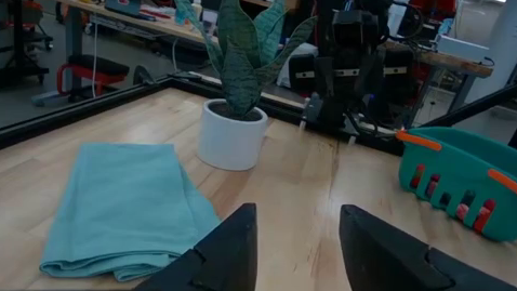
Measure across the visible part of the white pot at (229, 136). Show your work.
Actual size: about 8.6 cm
Edge pixels: (201, 129), (261, 143)
Size in pixels = sqrt((261 - 201)^2 + (143 - 129)^2) = 62 px
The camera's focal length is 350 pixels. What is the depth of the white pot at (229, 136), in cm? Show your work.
Depth = focal length * actual size / size in pixels = 350 * 8.6 / 62 = 48.5 cm
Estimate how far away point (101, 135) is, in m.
0.499
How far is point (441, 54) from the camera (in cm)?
226.1
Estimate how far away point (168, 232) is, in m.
0.332
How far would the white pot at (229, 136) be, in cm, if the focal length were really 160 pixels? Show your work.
Depth = focal length * actual size / size in pixels = 160 * 8.6 / 62 = 22.2 cm
